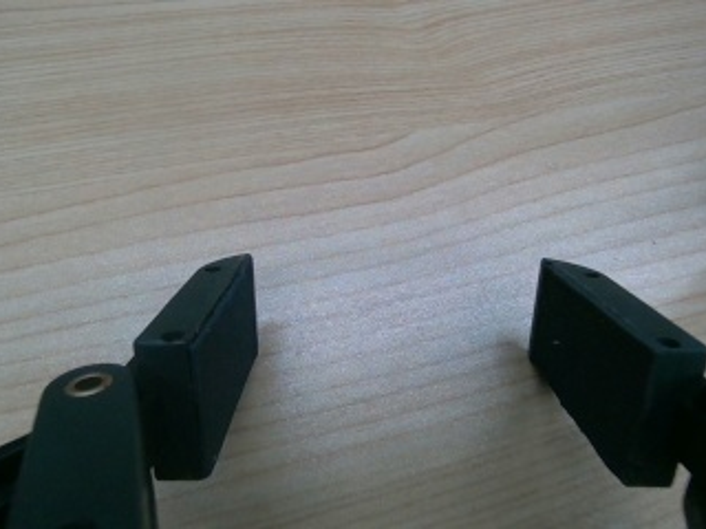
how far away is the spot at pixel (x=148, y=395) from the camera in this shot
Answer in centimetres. ~6.8 centimetres
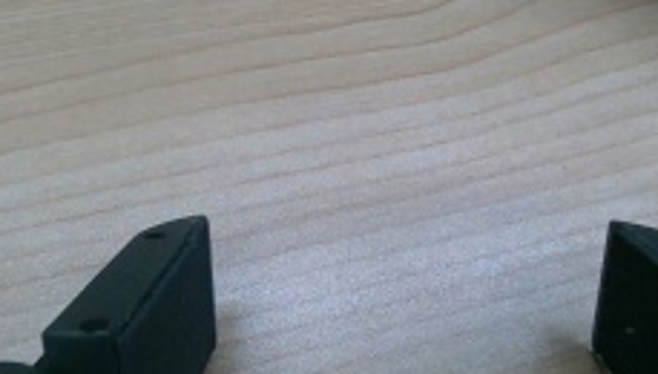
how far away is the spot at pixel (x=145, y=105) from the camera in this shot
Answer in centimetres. ~13.5 centimetres
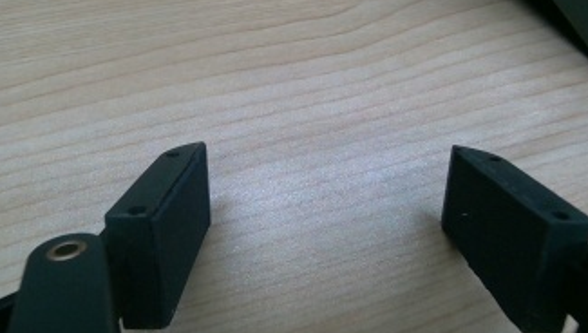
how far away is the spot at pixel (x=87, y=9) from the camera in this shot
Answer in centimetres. ~14.5 centimetres
